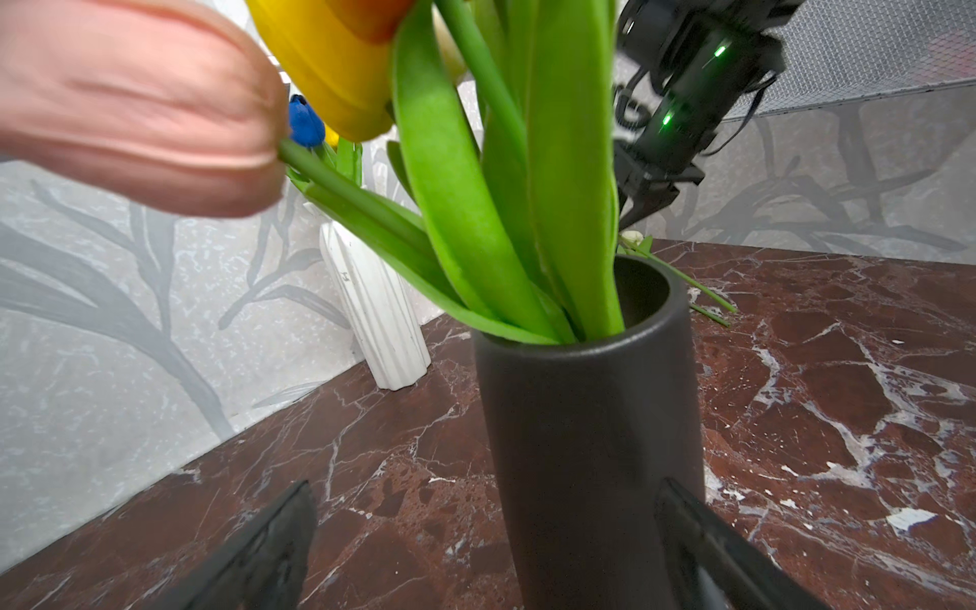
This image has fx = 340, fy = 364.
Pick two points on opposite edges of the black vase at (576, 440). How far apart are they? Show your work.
Actual span ~ 6.6 cm
Edges: (490, 449), (701, 428)
Span in the image = sqrt((701 - 490)**2 + (449 - 428)**2) = 212 px
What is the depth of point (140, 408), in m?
0.433
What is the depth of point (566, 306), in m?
0.095
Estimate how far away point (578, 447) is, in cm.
9.5
